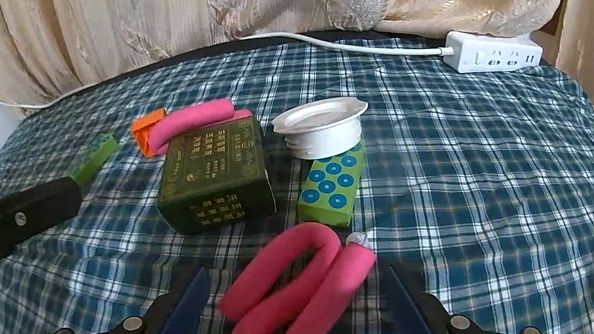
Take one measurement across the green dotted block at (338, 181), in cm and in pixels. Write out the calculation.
Real size: about 2.9 cm
Edges: (308, 175), (358, 185)
Apparent size = sqrt((358 - 308)^2 + (185 - 175)^2) = 51 px
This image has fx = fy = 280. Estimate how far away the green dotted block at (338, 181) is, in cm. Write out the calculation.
Depth = focal length * real size / apparent size = 280 * 2.9 / 51 = 15.9 cm
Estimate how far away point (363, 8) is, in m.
0.273
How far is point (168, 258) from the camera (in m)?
0.150
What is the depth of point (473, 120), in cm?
20.0
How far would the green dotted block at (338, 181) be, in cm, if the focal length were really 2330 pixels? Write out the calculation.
Depth = focal length * real size / apparent size = 2330 * 2.9 / 51 = 132.5 cm
